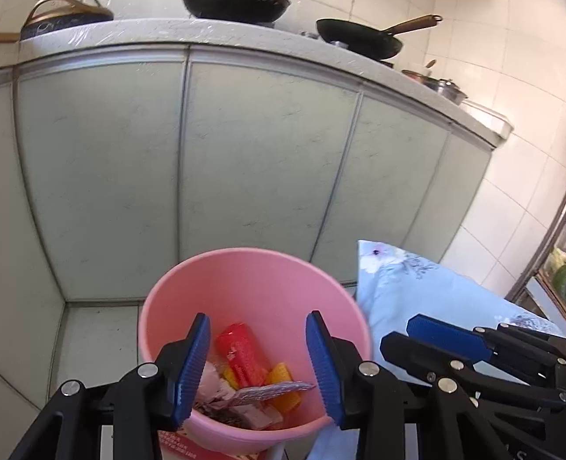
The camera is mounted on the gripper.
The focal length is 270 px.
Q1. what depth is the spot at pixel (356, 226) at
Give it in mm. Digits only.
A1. 824

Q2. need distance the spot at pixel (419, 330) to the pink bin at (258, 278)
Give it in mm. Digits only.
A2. 228

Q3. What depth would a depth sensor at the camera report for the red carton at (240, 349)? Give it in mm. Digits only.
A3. 350

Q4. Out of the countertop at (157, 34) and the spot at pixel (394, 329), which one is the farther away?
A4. countertop at (157, 34)

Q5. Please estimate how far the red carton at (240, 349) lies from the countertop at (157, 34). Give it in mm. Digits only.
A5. 550

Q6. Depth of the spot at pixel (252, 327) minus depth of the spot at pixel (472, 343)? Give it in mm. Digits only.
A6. 263

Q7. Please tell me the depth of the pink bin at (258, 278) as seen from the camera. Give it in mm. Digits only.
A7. 342

